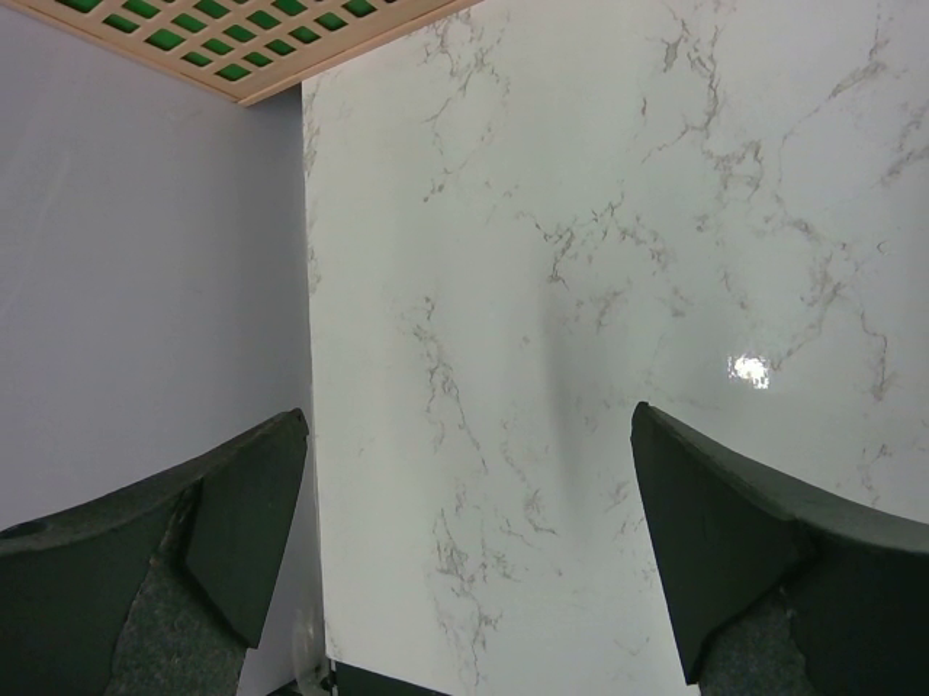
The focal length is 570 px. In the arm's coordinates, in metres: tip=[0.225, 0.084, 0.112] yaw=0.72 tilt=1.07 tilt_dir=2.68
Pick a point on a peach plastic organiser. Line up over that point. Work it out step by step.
Peach plastic organiser: at (243, 50)
Spot straight below the gripper: (613, 408)
Gap right in the picture: about -0.194 m
Gap up in the picture: about 0.201 m
Picture right, in the arm's axes = (cos(yaw), sin(yaw)) = (cos(0.72), sin(0.72)) = (0.752, 0.659)
Picture up, in the arm's axes = (-sin(yaw), cos(yaw)) = (-0.659, 0.752)
Move = gap right * picture right + gap up * picture up = -0.194 * (0.752, 0.659) + 0.201 * (-0.659, 0.752) = (-0.278, 0.023) m
Target = tip + move = (0.225, 0.084) + (-0.278, 0.023) = (-0.053, 0.107) m
Length of the move = sqrt((-0.278)^2 + 0.023^2) = 0.279 m
Lined up already (within 0.02 m)? 0.279 >= 0.02, so no
